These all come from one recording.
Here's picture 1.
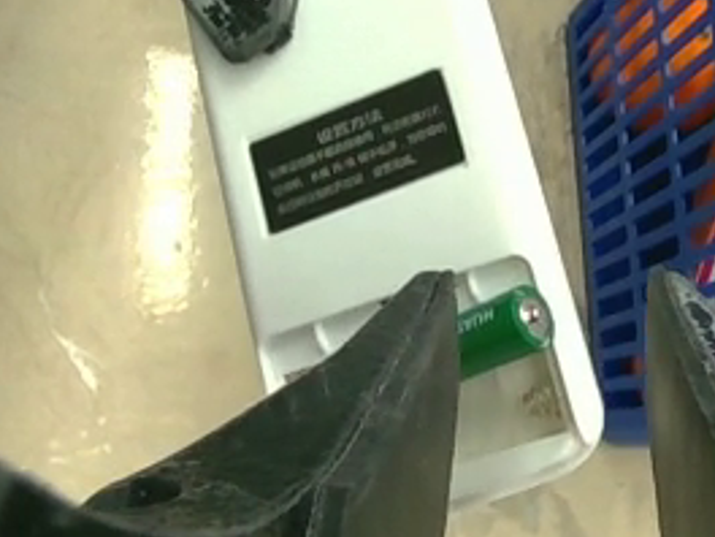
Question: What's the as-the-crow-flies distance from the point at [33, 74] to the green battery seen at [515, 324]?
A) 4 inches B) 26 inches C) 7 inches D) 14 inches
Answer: D

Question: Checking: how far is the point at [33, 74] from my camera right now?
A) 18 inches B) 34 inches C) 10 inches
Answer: A

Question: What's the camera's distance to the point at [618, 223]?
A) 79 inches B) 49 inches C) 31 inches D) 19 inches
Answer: D

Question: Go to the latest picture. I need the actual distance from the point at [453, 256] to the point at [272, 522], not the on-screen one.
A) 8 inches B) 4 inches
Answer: B

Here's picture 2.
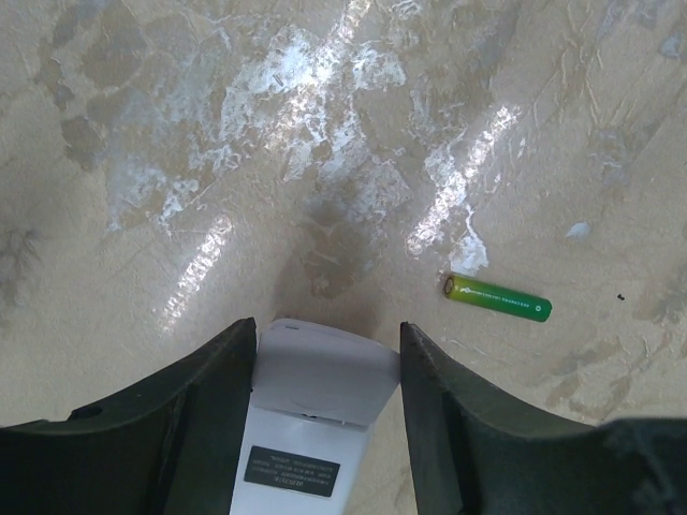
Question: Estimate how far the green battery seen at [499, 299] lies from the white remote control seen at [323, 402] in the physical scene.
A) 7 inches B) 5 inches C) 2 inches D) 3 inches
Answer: D

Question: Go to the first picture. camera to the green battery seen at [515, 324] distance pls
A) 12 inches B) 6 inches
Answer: B

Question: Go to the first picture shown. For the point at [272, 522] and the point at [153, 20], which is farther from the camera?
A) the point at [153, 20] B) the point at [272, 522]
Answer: A

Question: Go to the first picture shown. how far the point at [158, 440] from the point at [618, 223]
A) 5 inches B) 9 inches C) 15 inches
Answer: B

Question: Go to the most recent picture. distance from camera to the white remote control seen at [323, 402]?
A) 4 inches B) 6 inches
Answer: B

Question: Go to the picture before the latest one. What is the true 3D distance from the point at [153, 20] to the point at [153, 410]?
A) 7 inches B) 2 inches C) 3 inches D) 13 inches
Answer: A

